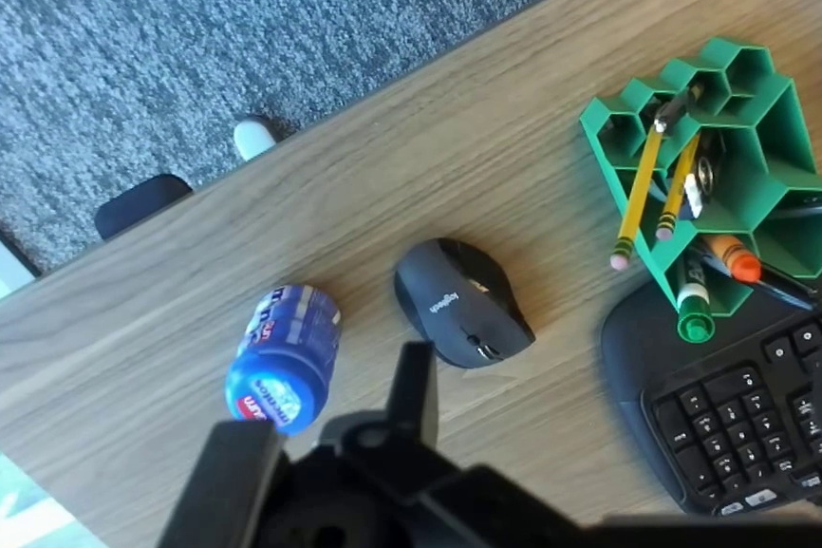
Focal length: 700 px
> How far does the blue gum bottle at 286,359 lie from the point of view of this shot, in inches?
15.1 in
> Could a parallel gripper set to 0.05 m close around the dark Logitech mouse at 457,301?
Nope
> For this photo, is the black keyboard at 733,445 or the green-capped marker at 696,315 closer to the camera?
The green-capped marker
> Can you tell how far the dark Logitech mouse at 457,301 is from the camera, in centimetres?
43.9 cm
